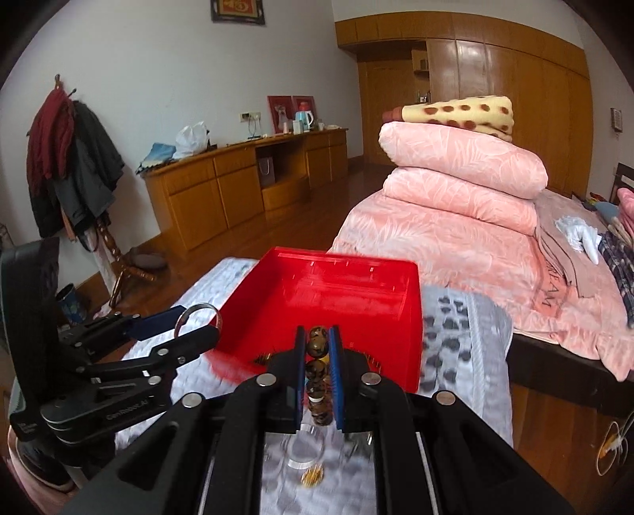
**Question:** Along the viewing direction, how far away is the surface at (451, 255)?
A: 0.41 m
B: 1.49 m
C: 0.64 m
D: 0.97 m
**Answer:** C

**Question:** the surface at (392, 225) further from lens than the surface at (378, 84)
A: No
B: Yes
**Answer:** A

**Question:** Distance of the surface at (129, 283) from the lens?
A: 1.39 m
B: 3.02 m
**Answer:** A

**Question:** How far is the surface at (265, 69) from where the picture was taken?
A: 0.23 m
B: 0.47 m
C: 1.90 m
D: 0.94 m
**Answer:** C

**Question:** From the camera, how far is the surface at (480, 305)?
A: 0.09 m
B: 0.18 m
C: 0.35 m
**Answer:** C

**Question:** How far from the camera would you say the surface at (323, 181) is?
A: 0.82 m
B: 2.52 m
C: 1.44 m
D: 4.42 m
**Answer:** B

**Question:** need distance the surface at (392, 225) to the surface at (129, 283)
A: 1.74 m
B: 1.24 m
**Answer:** A

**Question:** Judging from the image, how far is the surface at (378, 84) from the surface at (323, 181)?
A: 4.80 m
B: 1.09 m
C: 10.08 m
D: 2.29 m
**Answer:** D

